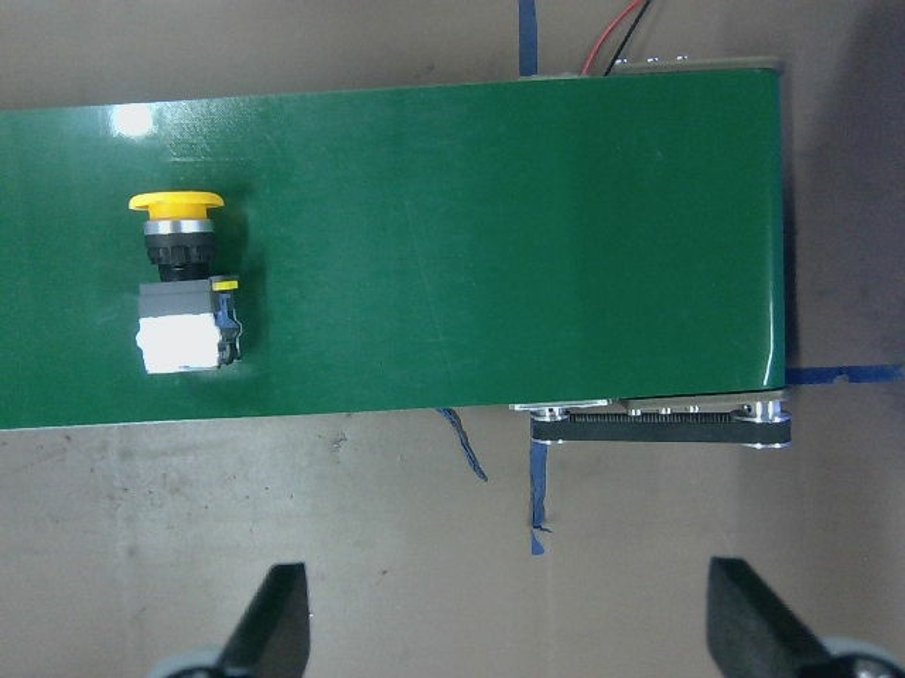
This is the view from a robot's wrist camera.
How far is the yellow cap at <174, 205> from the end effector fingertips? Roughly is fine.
The distance from the fingertips to the yellow cap at <174, 205> is 9 inches.
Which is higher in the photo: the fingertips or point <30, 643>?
In the photo, the fingertips appear higher than point <30, 643>.
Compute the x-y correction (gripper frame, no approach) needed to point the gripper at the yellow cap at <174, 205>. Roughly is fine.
To line the gripper up with the yellow cap at <174, 205> in its own frame, it should move 5 inches to the left and 4 inches up.
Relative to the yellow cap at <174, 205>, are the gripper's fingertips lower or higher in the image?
In the image, the gripper's fingertips appear lower than the yellow cap at <174, 205>.
